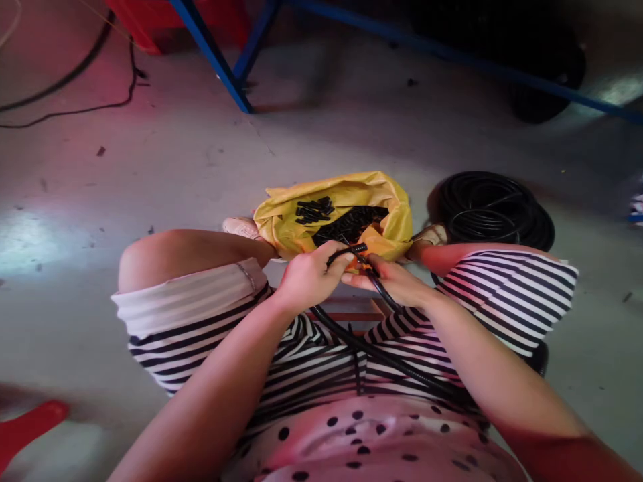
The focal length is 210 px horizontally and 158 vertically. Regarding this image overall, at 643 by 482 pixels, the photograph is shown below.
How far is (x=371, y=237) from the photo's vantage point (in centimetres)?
55.9

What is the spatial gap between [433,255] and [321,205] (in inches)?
15.75

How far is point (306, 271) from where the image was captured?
268mm

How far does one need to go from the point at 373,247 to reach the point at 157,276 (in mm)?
429

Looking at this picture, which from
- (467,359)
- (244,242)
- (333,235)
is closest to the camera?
(467,359)

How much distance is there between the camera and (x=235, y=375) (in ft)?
0.78

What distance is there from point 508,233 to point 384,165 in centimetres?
52.9

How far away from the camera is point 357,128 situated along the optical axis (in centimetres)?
77.7

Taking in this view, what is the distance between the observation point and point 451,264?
40.8 centimetres

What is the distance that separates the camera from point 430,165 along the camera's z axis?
30.28 inches

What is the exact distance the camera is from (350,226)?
0.71m

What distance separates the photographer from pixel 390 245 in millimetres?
532

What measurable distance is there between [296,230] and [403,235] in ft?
1.05

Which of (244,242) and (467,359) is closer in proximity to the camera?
(467,359)

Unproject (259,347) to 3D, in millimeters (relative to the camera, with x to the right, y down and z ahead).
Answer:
(-65, 150, 242)

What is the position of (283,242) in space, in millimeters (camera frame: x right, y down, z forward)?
(-106, 5, 630)

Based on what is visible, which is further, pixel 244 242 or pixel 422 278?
pixel 422 278

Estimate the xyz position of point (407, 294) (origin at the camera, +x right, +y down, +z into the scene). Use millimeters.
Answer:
(109, 89, 259)

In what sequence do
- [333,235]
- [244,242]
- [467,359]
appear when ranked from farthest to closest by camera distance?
1. [333,235]
2. [244,242]
3. [467,359]

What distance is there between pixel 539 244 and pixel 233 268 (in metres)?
0.92

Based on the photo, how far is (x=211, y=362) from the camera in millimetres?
244

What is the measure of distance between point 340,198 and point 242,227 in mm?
345
